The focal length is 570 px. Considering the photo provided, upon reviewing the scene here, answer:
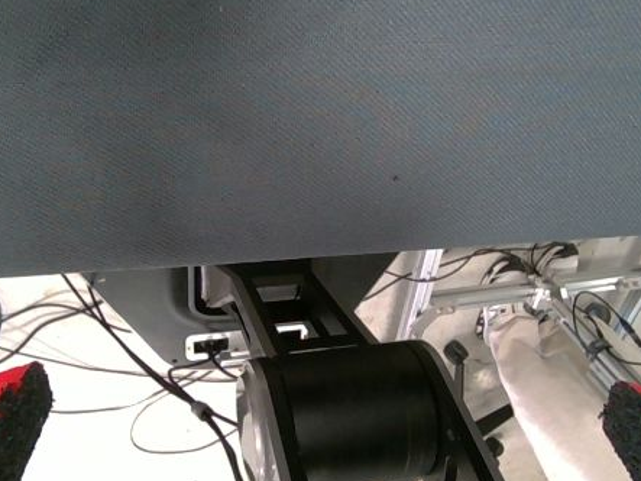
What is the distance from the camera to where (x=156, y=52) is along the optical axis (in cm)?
12.6

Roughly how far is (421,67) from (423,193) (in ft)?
0.12

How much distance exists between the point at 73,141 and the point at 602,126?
0.494 feet

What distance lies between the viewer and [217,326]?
0.89 meters

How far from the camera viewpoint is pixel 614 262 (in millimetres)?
1532

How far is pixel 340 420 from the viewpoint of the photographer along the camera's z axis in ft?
1.45

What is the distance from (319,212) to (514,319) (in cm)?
139.9

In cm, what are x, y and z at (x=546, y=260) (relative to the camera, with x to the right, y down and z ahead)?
(57.6, 5.1, 148.3)

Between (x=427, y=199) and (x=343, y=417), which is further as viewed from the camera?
(x=343, y=417)

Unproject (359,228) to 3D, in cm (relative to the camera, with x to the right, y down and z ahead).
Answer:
(1.1, -0.4, 17.0)

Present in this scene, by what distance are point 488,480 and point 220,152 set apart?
36.9cm

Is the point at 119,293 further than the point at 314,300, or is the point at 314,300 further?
the point at 119,293

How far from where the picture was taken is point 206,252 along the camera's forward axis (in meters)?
0.16

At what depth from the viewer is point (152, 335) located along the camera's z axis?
880 millimetres

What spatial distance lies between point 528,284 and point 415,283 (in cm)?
32.0

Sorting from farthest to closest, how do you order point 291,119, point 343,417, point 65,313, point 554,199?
point 65,313 > point 343,417 > point 554,199 > point 291,119

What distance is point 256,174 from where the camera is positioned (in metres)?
0.15

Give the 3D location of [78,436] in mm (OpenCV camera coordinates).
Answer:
(-640, 520, 1425)

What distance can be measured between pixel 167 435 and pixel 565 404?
3.317 feet

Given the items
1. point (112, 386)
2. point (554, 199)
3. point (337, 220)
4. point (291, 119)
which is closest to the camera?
point (291, 119)

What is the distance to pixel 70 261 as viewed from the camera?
0.15m

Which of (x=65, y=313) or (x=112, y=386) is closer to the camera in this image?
(x=65, y=313)

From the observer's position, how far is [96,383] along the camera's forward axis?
1339mm
